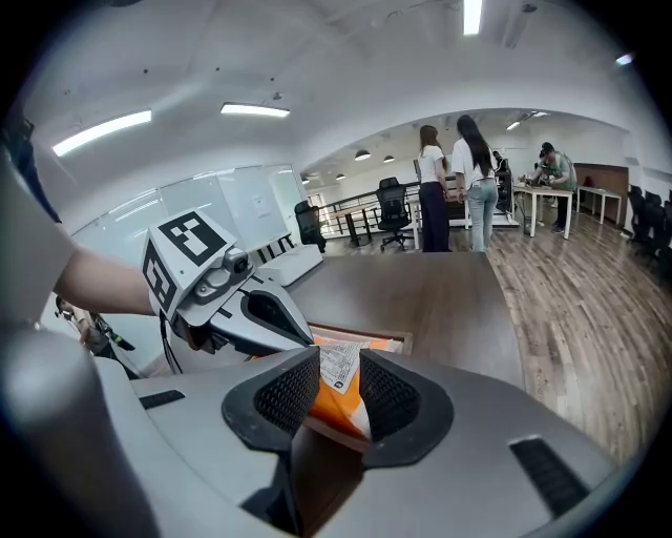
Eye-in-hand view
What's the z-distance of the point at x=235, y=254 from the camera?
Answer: 15.0 cm.
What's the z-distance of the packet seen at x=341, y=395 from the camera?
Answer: 11.9 cm.
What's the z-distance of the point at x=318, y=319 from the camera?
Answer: 39.0 cm.
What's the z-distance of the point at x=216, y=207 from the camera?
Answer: 238.4 cm.
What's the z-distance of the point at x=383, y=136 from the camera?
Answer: 276.0 cm.
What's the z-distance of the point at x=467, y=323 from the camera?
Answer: 24.4 cm.
